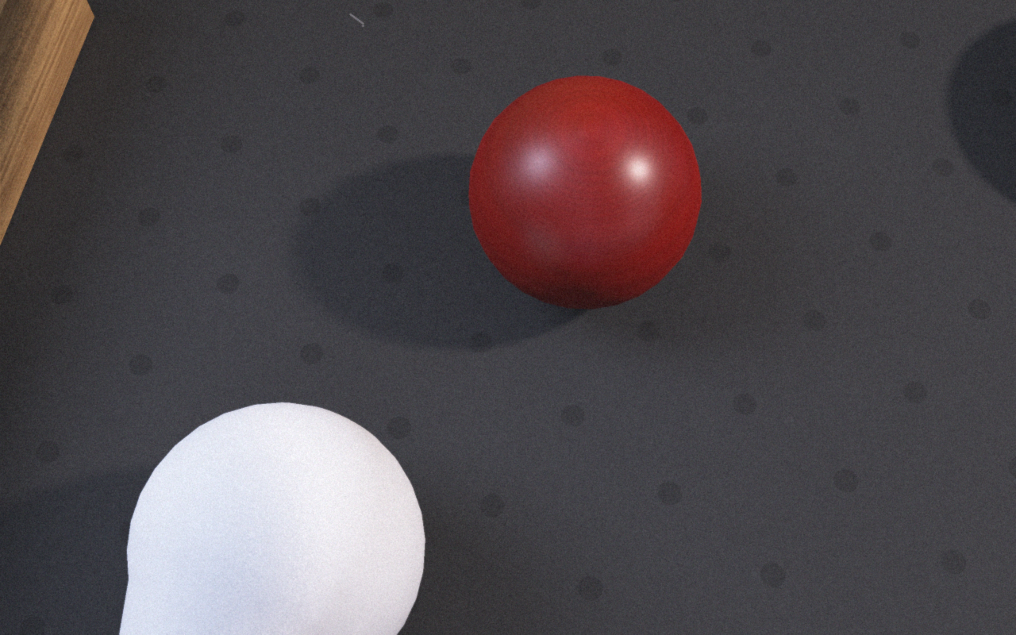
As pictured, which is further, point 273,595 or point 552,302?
point 552,302

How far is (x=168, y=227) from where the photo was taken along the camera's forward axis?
0.253 meters

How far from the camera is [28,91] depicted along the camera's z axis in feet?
0.821

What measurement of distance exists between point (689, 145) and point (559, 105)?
0.026 metres

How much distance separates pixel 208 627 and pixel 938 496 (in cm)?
13.2

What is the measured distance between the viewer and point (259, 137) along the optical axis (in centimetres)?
26.2

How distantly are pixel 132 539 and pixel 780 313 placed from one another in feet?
0.420

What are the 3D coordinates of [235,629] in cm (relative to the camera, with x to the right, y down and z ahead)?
(-3.9, 4.5, 17.8)

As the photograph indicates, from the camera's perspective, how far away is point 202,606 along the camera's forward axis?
0.179m

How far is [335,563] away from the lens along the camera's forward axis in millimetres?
181

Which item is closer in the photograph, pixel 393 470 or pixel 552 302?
pixel 393 470

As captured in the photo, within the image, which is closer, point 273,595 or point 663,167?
point 273,595

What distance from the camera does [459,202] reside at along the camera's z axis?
255 millimetres

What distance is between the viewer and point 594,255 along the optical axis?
0.701ft

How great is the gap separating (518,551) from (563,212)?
62 millimetres

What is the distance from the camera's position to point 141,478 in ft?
0.755

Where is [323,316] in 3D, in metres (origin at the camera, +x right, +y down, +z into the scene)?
(-0.036, 0.000, 0.244)
